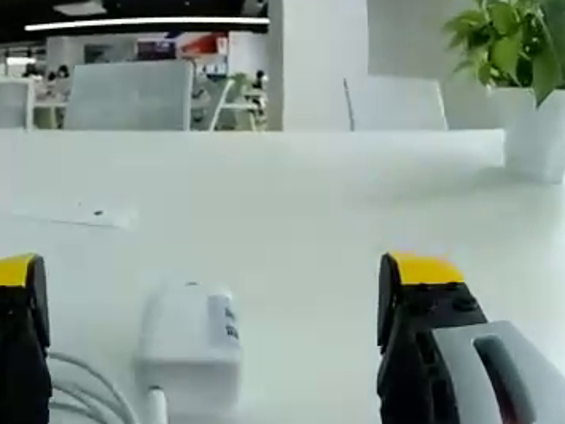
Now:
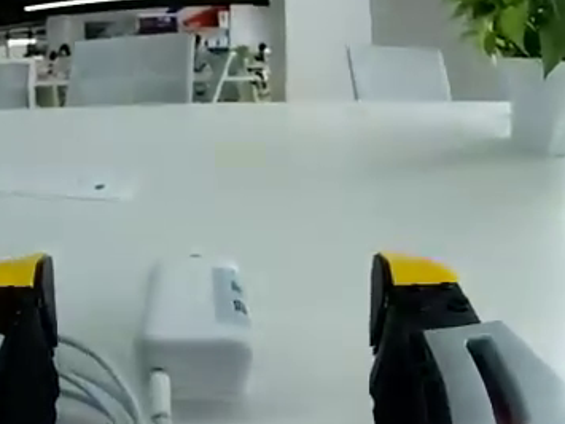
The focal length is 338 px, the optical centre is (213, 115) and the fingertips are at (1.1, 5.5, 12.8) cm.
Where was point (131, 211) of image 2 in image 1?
[128, 238]
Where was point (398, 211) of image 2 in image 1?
[391, 240]
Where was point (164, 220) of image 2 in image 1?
[161, 248]
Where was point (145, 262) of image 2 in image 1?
[143, 288]
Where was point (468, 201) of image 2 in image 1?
[460, 230]
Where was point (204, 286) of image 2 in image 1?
[200, 312]
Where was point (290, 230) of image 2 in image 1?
[284, 259]
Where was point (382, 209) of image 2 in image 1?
[375, 238]
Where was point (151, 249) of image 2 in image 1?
[149, 275]
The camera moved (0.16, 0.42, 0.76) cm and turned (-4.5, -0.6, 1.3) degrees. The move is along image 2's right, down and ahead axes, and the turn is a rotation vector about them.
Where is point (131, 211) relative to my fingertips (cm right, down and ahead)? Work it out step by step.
In image 1: (128, 238)
Lens distortion: small
Corrected for the turn = (128, 238) rotated by (4.5, 0.6, -1.3) degrees = (136, 210)
Shift in x = 136 - 131 = 5 px, too small to triangulate
Depth ≈ 25.1 cm
Right of the camera ≈ -6.4 cm
Down from the camera ≈ 7.5 cm
Offset = (right, down, depth) - fingertips = (-6.4, 7.5, 25.1) - (1.1, 5.5, 12.8) = (-7.5, 2.0, 12.3) cm
Between the fingers? no
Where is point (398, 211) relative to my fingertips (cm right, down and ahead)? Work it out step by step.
In image 1: (391, 240)
Lens distortion: too large to triangulate
Depth ≈ 23.1 cm
Right of the camera ≈ 14.7 cm
Down from the camera ≈ 7.6 cm
Offset = (right, down, depth) - fingertips = (14.7, 7.6, 23.1) - (1.1, 5.5, 12.8) = (13.6, 2.1, 10.3) cm
Between the fingers? no
